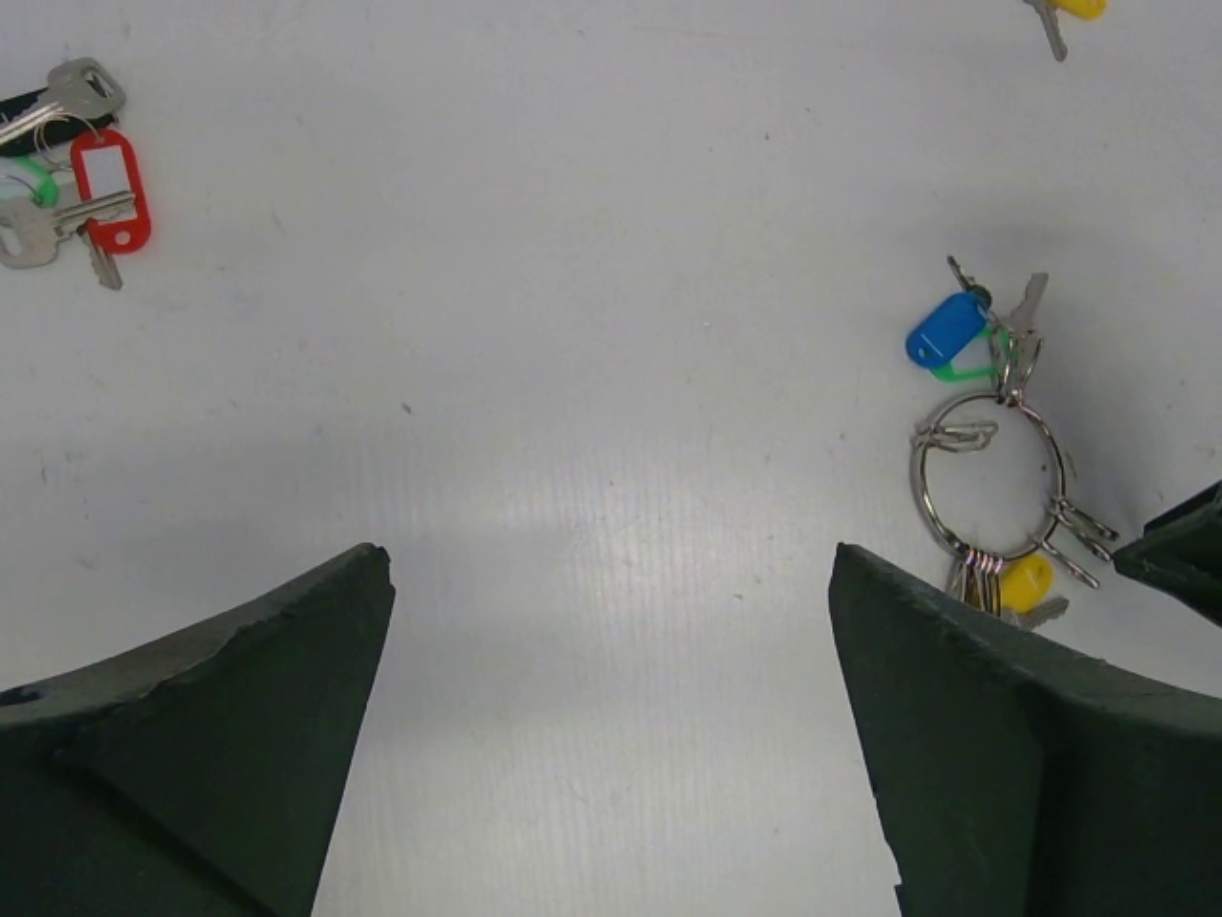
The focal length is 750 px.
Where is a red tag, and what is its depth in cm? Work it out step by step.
Position in the image: (104, 157)
Edge pixels: (83, 199), (142, 184)
Size in the image = √((142 - 83)² + (199 - 184)²) = 61 px
Physical size ≈ 2.2 cm
Depth = focal length · physical size / size in the image = 750 · 2.2 / 61 = 27.0 cm
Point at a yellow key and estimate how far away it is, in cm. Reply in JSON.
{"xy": [1028, 577], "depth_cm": 35.7}
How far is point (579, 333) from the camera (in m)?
0.32
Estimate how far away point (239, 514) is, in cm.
28.7
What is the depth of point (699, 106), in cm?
34.4
